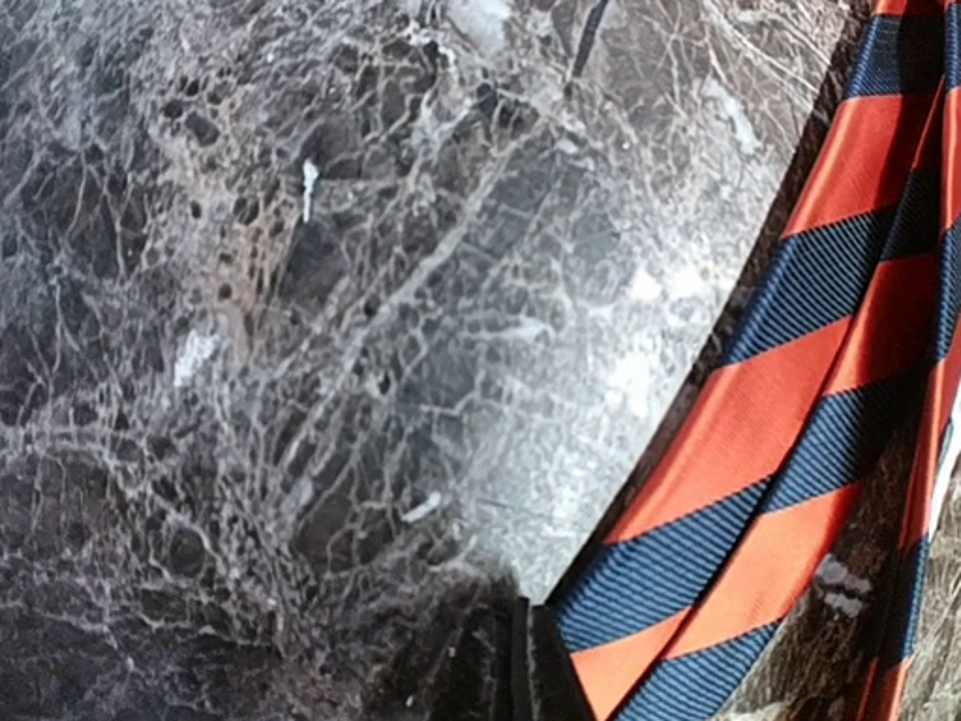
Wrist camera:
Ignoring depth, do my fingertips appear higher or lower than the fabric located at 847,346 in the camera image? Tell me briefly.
In the camera image, the fingertips appear lower than the fabric located at 847,346.
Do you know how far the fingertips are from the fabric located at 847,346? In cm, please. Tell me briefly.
About 8.1 cm from the fabric located at 847,346.
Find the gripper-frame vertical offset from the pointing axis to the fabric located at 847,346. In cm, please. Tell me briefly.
You'd move 3.2 cm up.
